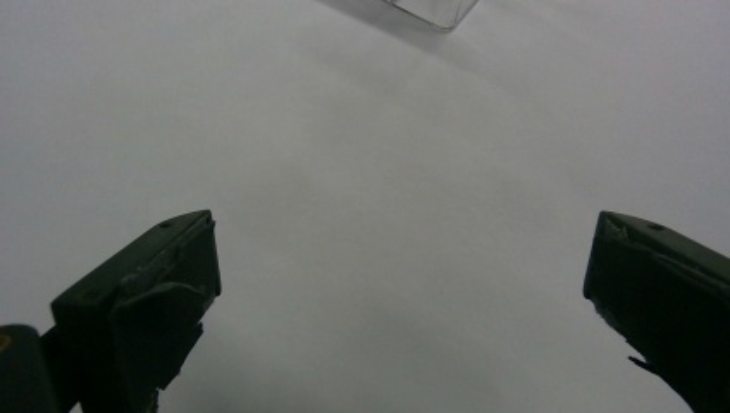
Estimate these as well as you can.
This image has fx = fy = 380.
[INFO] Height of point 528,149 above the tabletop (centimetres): 0.0
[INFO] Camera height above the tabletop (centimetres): 17.5
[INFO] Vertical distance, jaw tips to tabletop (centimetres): 6.8
